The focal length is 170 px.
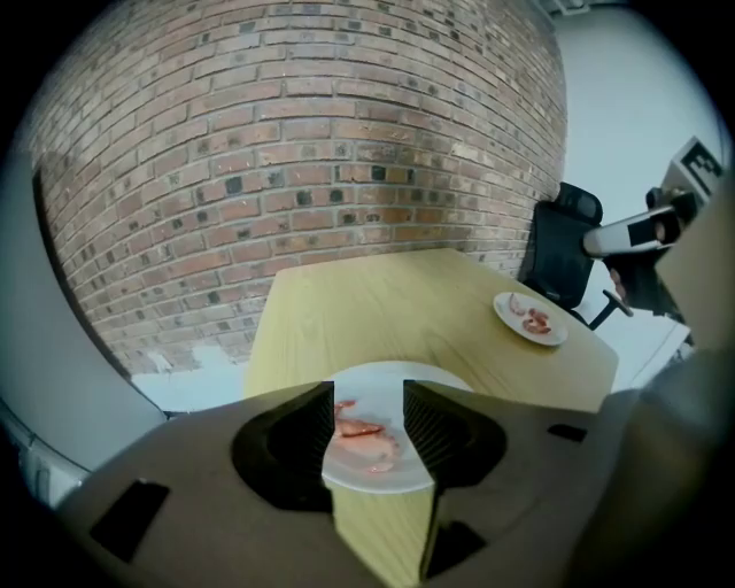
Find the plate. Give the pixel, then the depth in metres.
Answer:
[396, 373], 0.183 metres

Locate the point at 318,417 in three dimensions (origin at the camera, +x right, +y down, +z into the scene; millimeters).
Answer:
(-27, 63, 77)

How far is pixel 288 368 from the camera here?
20.0cm

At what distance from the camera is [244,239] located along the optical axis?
1.292 ft

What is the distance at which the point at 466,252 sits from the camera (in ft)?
2.234

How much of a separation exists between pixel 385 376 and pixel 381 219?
0.451 meters

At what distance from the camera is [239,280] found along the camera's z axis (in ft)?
1.452

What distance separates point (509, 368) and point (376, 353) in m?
0.182

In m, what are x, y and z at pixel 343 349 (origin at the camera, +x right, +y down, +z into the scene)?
(-0.036, 0.074, 0.228)

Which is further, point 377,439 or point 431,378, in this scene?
point 431,378

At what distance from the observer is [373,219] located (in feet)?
1.612

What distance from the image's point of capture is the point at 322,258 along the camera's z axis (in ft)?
1.648

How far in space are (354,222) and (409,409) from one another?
482 mm

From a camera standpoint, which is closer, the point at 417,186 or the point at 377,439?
the point at 377,439

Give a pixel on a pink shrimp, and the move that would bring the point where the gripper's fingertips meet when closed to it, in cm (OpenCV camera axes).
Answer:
(365, 440), offset (-1.2, 7.6, 1.8)

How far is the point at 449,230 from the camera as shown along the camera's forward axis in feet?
1.955

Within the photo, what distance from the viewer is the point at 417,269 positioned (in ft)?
1.471

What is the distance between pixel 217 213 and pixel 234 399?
877 millimetres

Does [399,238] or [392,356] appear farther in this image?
[399,238]
